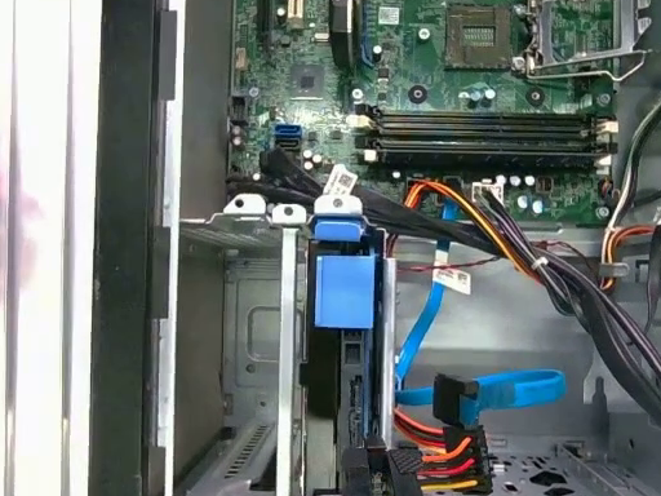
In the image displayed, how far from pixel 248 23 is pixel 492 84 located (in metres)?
0.16

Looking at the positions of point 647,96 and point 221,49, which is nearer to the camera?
point 221,49

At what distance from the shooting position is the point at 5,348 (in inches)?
13.98

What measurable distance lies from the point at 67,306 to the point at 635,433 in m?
0.37

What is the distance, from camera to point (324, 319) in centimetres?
18.6

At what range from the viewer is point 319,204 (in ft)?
0.62

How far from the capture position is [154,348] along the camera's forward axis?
17.7 cm

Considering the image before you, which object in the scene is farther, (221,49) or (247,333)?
(247,333)

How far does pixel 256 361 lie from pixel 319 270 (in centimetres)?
17.2

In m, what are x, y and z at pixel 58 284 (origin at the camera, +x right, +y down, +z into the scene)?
(-0.188, 0.026, 0.357)

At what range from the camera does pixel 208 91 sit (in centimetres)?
28.1

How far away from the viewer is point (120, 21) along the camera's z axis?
18.1cm

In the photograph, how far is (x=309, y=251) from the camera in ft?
0.63

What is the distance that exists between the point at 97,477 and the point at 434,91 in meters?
0.28

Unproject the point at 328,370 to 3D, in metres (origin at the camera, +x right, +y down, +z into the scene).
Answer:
(-0.001, 0.046, 0.189)

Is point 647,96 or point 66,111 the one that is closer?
point 647,96

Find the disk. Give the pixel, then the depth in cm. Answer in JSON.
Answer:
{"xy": [345, 289], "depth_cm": 18.6}

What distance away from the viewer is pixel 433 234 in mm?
273
